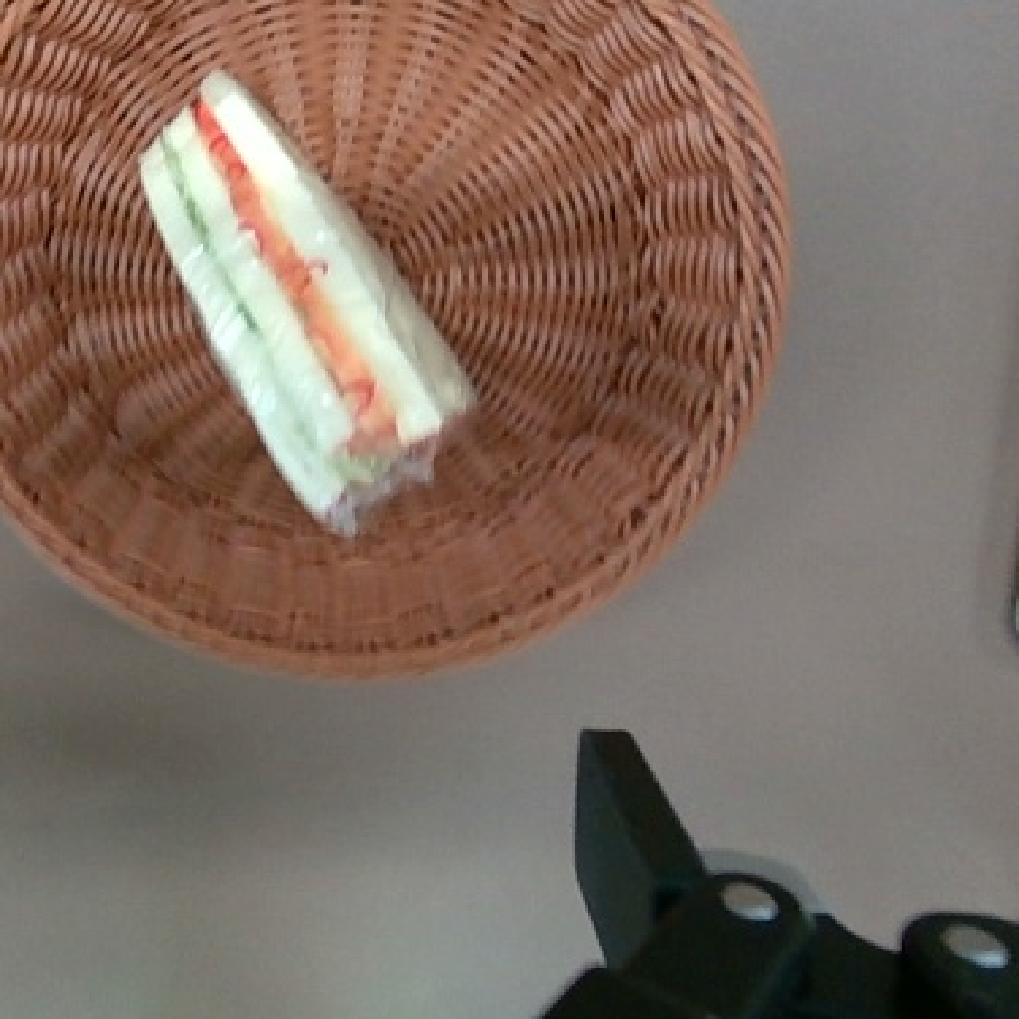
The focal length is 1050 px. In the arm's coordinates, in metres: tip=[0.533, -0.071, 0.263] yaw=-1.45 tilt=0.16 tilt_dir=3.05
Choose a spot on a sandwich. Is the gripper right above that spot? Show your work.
Sandwich: at (299, 329)
Going straight down, the gripper lands at: (323, 440)
Offset right in the image: about -0.008 m
Offset up in the image: about 0.026 m
Image right, in the arm's axes = (cos(yaw), sin(yaw)) = (cos(-1.45), sin(-1.45)) = (0.121, -0.993)
Image up, in the arm's axes = (-sin(yaw), cos(yaw)) = (0.993, 0.121)
Move = offset right * image right + offset up * image up = -0.008 * (0.121, -0.993) + 0.026 * (0.993, 0.121) = (0.025, 0.011) m
Goal = tip + move = (0.533, -0.071) + (0.025, 0.011) = (0.558, -0.060) m
Length of the move = sqrt(0.025^2 + 0.011^2) = 0.027 m
Lined up (within 0.02 m)? 0.027 >= 0.02, so no
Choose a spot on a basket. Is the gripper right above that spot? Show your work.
Basket: at (619, 98)
Going straight down, the gripper lands at: (323, 440)
Offset right in the image: about 0.097 m
Offset up in the image: about 0.087 m
Image right, in the arm's axes = (cos(yaw), sin(yaw)) = (cos(-1.45), sin(-1.45)) = (0.121, -0.993)
Image up, in the arm's axes = (-sin(yaw), cos(yaw)) = (0.993, 0.121)
Move = offset right * image right + offset up * image up = 0.097 * (0.121, -0.993) + 0.087 * (0.993, 0.121) = (0.098, -0.086) m
Goal = tip + move = (0.533, -0.071) + (0.098, -0.086) = (0.631, -0.157) m
Length of the move = sqrt(0.098^2 + (-0.086)^2) = 0.130 m
Lined up (within 0.02 m)? 0.130 >= 0.02, so no
